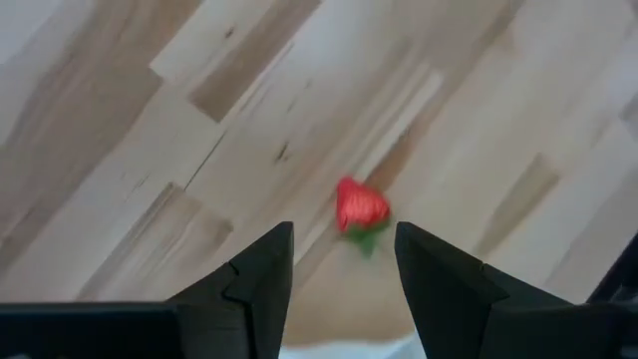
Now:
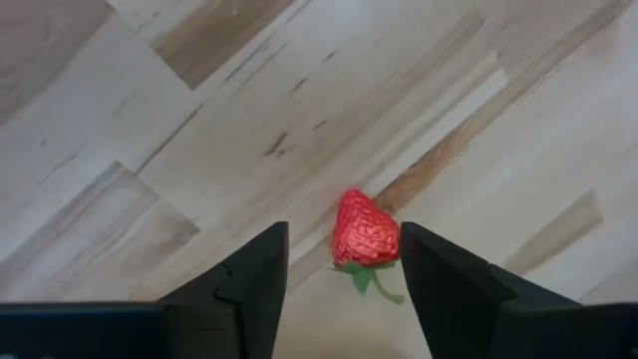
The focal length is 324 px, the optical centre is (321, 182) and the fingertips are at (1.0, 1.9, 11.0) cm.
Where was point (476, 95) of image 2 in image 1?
[421, 94]
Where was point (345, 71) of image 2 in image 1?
[322, 91]
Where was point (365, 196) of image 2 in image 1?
[356, 182]
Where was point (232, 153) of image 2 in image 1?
[251, 163]
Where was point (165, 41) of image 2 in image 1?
[197, 94]
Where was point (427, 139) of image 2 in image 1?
[393, 132]
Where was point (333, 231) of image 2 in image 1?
[335, 210]
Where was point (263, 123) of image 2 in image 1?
[270, 137]
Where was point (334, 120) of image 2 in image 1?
[321, 127]
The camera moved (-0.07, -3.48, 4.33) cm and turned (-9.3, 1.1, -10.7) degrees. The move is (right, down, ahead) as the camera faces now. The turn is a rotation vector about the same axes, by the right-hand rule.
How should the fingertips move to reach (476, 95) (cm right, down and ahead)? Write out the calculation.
In image 1: (421, 94)
Lens distortion: small
Without the rotation = (421, 94) rotated by (9.3, -1.1, 10.7) degrees = (440, 57)
Parallax in y = 57 - 95 = -38 px
Pixels from centre = 57 - 182 = -125 px
Depth = (focal length * move down - pixels from centre * move ahead) / parallax = (324 * (-3.48) - (-125) * 4.33) / (-38) = (-1127.52 - (-541.25)) / (-38) = -586.27 / (-38) = 15.4 cm
Right of the camera = (x - centre x) * depth / focal length = (476 - 321) * 15.4 / 324 = 7.4 cm
Down from the camera = (y - centre y) * depth / focal length = (95 - 182) * 15.4 / 324 = -4.1 cm
From the fingertips = (right, down, depth) - fingertips = (7.4, -4.1, 15.4) - (1.0, 1.9, 11.0) = (6.4, -6.0, 4.4) cm
Between the fingers? no
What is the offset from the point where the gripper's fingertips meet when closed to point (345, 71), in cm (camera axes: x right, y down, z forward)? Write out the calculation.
In image 1: (322, 91)
Lens distortion: small
Without the rotation = (322, 91) rotated by (9.3, -1.1, 10.7) degrees = (339, 33)
Parallax in y = 33 - 71 = -38 px
Pixels from centre = 33 - 182 = -149 px
Depth = (focal length * move down - pixels from centre * move ahead) / parallax = (324 * (-3.48) - (-149) * 4.33) / (-38) = (-1127.52 - (-645.17)) / (-38) = -482.35 / (-38) = 12.7 cm
Right of the camera = (x - centre x) * depth / focal length = (345 - 321) * 12.7 / 324 = 0.9 cm
Down from the camera = (y - centre y) * depth / focal length = (71 - 182) * 12.7 / 324 = -4.4 cm
From the fingertips = (right, down, depth) - fingertips = (0.9, -4.4, 12.7) - (1.0, 1.9, 11.0) = (-0.1, -6.3, 1.7) cm
Between the fingers? no
